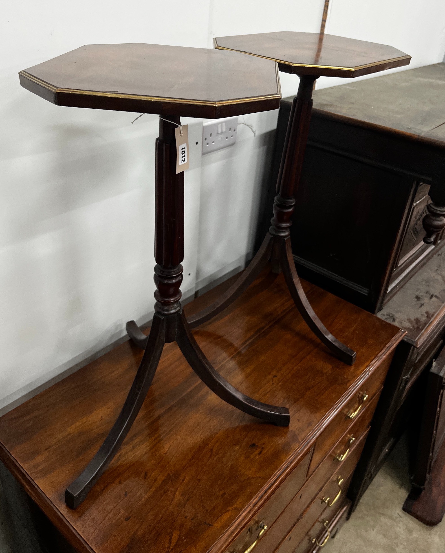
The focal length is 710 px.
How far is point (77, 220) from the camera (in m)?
1.57
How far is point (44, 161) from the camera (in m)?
1.44
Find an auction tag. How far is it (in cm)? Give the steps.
Pixel: (182, 148)
Edge pixels: (180, 172), (182, 125)
Apparent size = √((182 − 180)² + (172 − 125)²) = 47 px
True size ≈ 8.5 cm
Distance from the camera = focal length × true size ÷ apparent size = 710 × 8.5 ÷ 47 = 128.4 cm
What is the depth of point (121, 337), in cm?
188.6
